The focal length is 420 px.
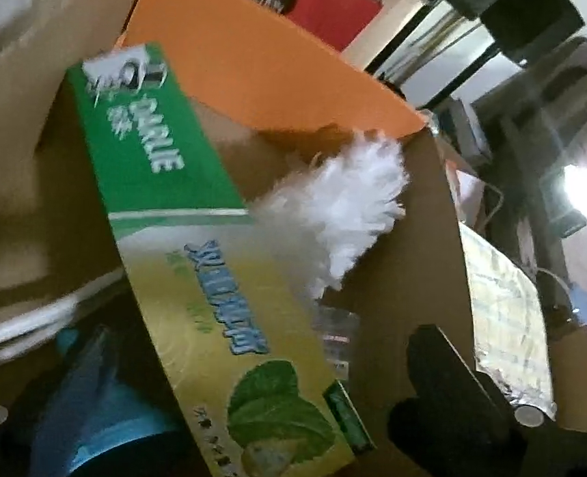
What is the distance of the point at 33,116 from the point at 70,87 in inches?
1.18

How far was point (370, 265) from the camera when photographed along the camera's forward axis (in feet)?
0.990

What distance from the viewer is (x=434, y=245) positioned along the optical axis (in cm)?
26.3

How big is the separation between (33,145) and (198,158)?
10.5 cm

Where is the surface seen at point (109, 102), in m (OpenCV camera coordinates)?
(-0.091, -0.068, 0.188)

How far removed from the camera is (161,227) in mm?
158

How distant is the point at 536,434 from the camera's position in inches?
2.64

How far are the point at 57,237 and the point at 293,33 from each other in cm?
19.2

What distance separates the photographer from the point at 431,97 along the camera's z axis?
3.768 feet

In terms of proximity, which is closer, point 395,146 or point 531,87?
point 395,146

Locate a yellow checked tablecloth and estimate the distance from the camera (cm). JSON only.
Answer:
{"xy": [503, 296], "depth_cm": 45.0}

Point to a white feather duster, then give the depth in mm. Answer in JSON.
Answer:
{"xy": [346, 201], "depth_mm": 244}

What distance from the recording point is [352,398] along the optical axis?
24.9cm

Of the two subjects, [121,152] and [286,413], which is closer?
[286,413]

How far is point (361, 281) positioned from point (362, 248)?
50 mm

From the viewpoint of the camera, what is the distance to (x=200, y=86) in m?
0.289

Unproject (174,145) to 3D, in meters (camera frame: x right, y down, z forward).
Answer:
(-0.053, -0.041, 0.181)

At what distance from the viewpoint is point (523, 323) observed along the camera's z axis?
17.94 inches

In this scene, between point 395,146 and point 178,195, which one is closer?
point 178,195

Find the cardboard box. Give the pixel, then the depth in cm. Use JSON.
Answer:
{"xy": [401, 255], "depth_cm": 28.3}
